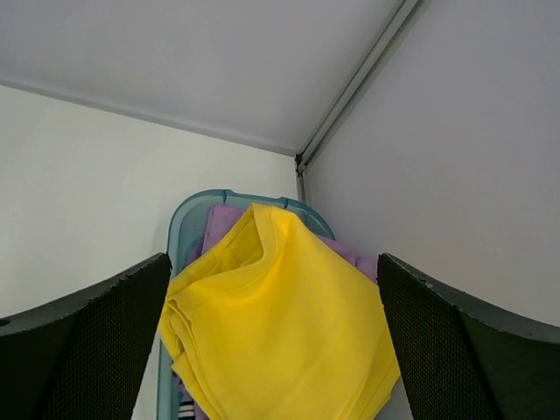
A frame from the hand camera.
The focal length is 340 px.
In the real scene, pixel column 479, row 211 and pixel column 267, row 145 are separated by 18.2 inches, point to point.
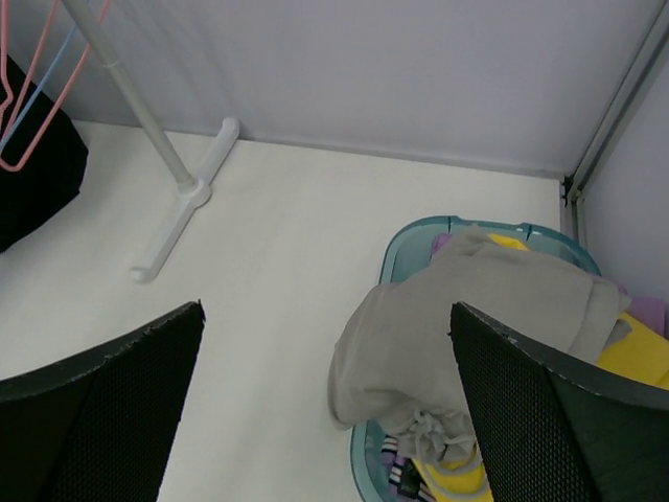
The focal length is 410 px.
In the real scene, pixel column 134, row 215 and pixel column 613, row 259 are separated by 29.2 inches, point to point.
